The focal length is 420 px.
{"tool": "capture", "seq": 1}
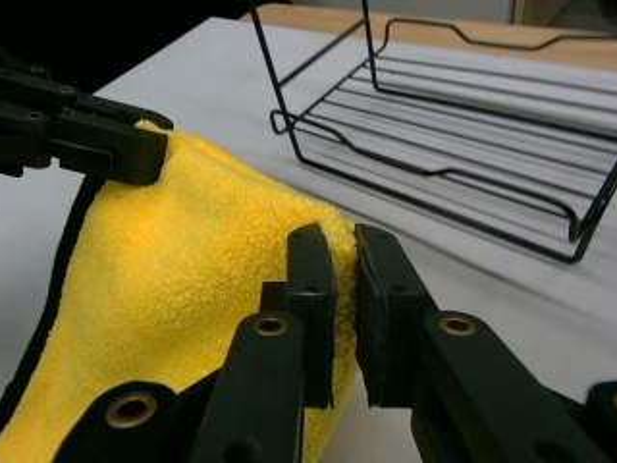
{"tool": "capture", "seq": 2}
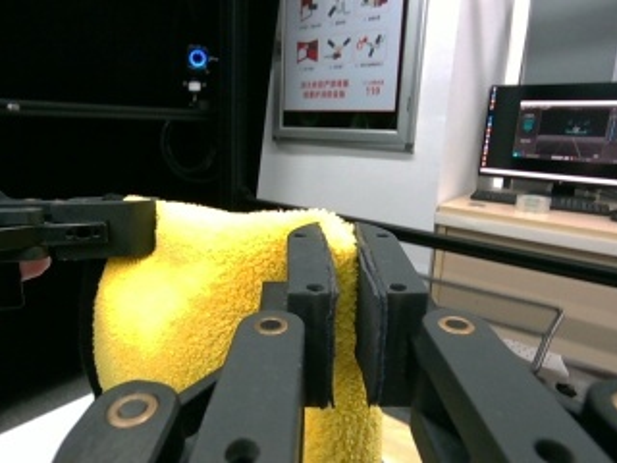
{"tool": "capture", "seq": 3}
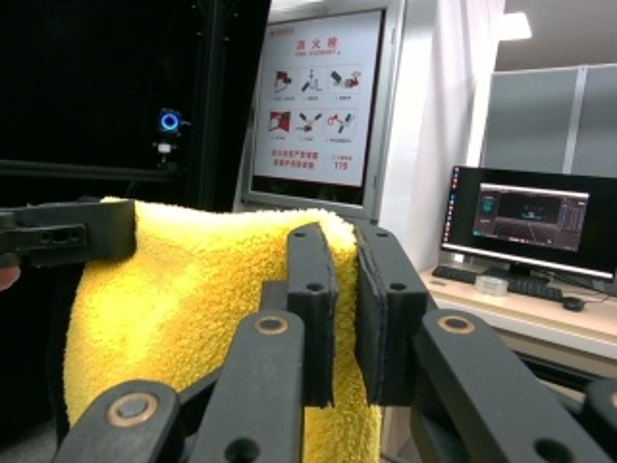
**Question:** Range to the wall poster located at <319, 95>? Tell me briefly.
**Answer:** About 158.9 cm.

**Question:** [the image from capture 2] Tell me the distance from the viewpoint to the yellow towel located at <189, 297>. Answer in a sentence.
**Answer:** The yellow towel located at <189, 297> sits about 13.9 cm away.

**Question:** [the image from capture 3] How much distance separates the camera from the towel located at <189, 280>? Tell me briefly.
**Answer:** About 14.6 cm.

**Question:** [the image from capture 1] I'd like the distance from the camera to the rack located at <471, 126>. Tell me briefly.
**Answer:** Around 31.1 cm.

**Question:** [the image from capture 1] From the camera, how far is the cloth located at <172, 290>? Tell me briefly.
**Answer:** 13.2 cm, roughly.

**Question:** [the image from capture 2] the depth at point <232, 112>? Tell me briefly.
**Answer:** 155.7 cm or so.

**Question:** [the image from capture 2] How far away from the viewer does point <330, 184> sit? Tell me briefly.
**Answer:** 173.2 cm or so.

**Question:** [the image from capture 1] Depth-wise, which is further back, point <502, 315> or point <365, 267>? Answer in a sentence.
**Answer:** It's point <502, 315>.

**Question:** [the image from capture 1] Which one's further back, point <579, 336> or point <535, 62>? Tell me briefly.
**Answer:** Farther: point <535, 62>

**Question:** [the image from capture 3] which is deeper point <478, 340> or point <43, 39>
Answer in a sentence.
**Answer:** Point <43, 39> is more distant.

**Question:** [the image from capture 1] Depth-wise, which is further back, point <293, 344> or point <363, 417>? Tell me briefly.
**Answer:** Farther: point <363, 417>

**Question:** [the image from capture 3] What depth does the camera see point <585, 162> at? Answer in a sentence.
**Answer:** It's roughly 170.1 cm from the lens.

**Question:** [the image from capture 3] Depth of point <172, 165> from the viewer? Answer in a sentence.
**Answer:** I'd estimate 155.7 cm.

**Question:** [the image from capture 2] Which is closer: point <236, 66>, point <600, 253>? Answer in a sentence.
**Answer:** That's point <600, 253>.

